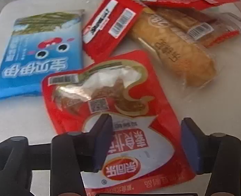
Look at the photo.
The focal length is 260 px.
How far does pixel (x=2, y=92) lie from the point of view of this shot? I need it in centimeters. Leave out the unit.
22.3

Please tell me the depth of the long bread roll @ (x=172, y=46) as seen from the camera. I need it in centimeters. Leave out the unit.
21.6

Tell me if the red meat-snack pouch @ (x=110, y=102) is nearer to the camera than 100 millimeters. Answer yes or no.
no

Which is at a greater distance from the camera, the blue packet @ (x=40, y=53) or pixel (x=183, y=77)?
blue packet @ (x=40, y=53)

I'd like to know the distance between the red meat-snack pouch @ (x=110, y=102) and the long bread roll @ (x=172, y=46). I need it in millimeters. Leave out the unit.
74

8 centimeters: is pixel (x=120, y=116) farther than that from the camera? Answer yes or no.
yes

